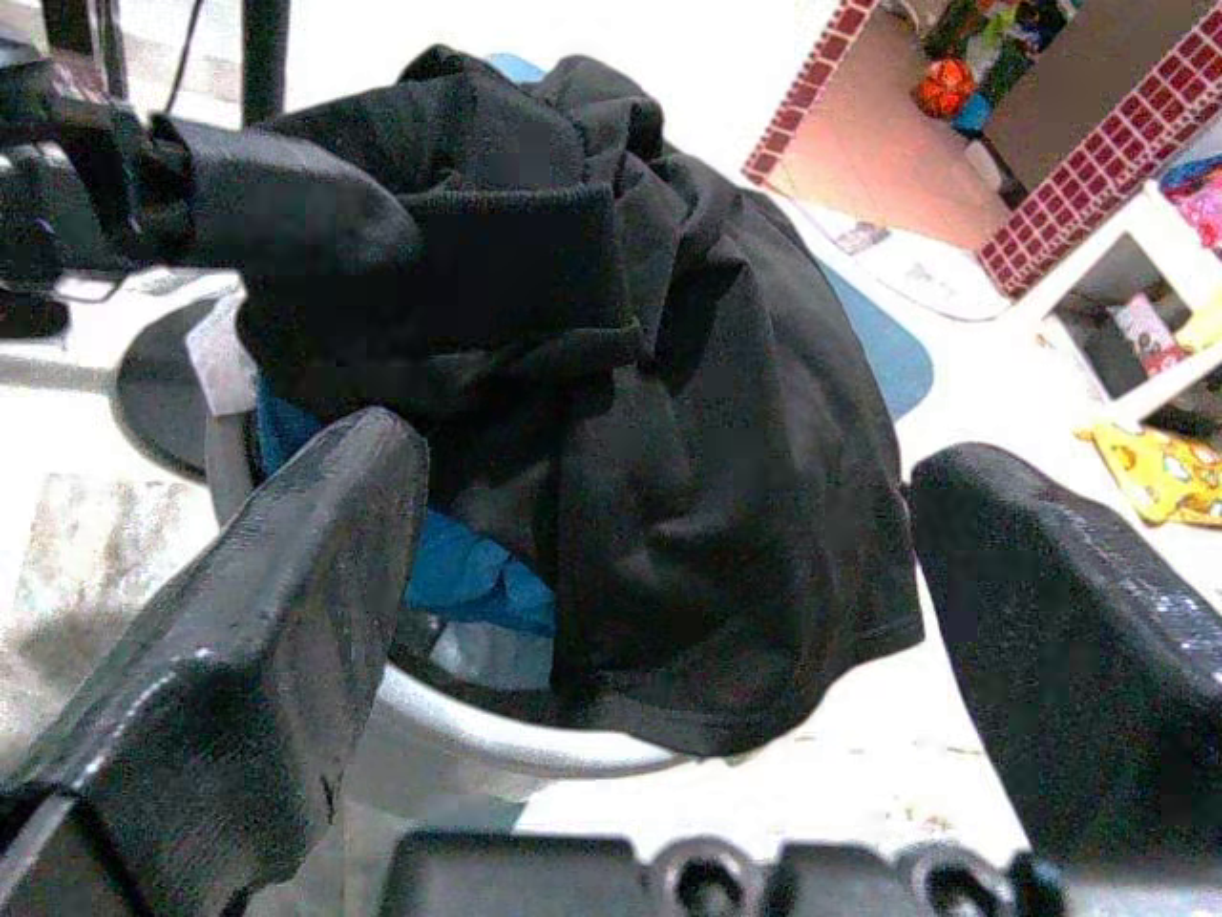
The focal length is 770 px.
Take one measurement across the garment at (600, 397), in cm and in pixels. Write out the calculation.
Actual size ≈ 33.0 cm
Endpoints: (368, 94), (823, 688)
Size in the image = √((823 - 368)² + (688 - 94)²) = 748 px
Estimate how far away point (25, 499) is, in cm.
83.8
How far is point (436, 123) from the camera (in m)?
0.336
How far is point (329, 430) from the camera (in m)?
0.090
